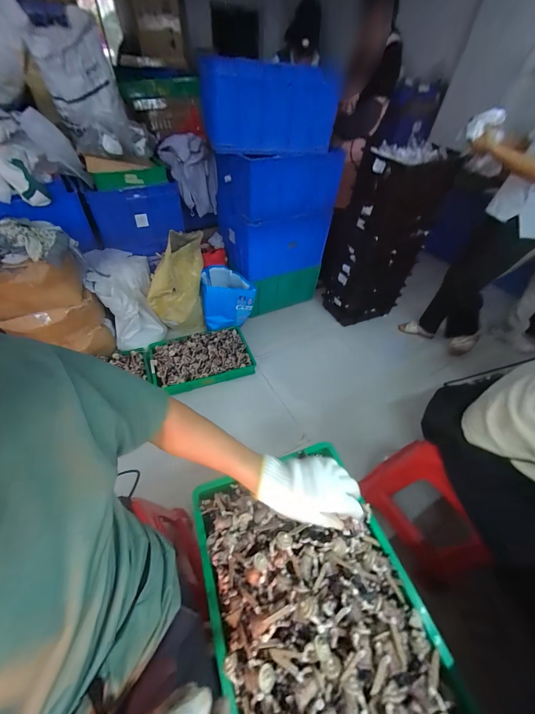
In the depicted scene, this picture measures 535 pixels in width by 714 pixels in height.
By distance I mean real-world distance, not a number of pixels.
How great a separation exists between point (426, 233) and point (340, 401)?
3.471 feet

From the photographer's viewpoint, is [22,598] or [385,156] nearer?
[22,598]

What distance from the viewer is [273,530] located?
51.3cm

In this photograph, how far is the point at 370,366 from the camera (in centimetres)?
180.6

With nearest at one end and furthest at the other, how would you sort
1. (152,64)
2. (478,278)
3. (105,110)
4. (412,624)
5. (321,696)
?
(321,696) → (412,624) → (105,110) → (478,278) → (152,64)

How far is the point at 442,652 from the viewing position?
459mm

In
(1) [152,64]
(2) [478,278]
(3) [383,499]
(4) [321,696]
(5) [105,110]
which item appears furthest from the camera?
(1) [152,64]

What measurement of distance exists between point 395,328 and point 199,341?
4.388 ft

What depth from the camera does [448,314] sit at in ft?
5.57

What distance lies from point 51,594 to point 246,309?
4.908 ft

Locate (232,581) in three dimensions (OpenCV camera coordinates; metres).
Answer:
(-0.069, 0.423, 0.491)

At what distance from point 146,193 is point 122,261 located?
363 mm

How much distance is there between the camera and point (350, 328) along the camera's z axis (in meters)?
1.88

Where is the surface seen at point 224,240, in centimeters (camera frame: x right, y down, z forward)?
(-28.4, -75.3, 170.9)

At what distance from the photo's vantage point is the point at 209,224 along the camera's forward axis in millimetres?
1762

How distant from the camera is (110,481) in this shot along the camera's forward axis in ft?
0.89

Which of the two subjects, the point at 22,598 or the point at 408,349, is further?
the point at 408,349

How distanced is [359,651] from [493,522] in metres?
0.42

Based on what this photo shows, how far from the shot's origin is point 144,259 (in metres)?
1.50

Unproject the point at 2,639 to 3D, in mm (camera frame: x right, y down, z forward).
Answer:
(-191, 202, 178)

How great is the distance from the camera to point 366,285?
5.492ft

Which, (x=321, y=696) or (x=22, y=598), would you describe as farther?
(x=321, y=696)

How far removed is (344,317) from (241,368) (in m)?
0.84
